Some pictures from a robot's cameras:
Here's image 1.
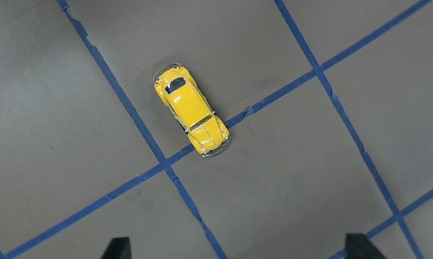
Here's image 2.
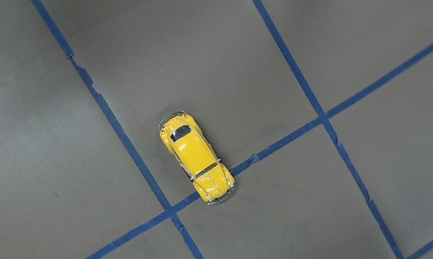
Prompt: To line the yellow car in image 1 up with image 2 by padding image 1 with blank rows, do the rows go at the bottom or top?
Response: top

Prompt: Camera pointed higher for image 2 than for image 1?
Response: yes

